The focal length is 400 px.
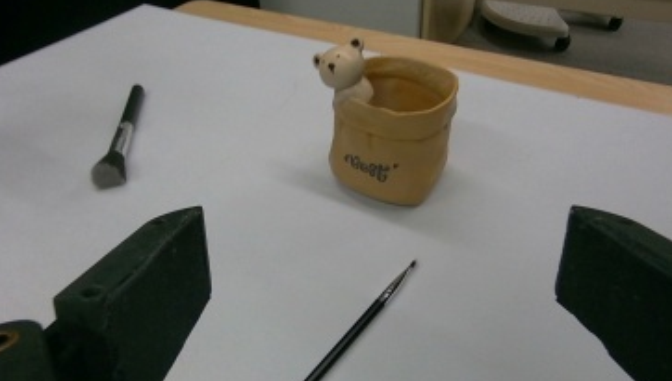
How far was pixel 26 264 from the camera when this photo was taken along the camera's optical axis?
0.876 ft

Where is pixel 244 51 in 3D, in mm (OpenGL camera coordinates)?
(-107, 163, -479)

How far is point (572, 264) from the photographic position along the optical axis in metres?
0.09

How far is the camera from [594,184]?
28.0cm

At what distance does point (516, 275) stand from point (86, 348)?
0.23 metres

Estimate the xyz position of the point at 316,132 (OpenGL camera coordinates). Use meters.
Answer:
(-0.016, 0.049, -0.350)

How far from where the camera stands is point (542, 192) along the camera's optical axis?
0.28 meters

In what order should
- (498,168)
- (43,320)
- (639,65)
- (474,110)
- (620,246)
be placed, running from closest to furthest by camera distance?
(620,246) → (43,320) → (498,168) → (474,110) → (639,65)

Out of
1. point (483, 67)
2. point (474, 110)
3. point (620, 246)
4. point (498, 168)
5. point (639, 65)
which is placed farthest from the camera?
point (639, 65)

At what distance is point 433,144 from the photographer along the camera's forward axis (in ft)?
0.81

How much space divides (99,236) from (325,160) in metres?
0.17

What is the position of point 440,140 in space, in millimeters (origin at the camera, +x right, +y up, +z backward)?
(65, 31, -250)

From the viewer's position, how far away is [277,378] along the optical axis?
0.659ft

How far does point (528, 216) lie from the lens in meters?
0.26

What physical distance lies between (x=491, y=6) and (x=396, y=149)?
72.01 inches

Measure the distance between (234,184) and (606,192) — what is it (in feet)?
0.88

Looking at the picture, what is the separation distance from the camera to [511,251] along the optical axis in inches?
9.64

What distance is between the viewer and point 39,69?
1.586ft

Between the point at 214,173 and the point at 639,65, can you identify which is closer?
the point at 214,173

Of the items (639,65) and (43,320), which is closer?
(43,320)

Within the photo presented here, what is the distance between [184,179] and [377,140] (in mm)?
163

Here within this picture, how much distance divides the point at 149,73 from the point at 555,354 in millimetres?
462

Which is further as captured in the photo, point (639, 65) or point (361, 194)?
point (639, 65)
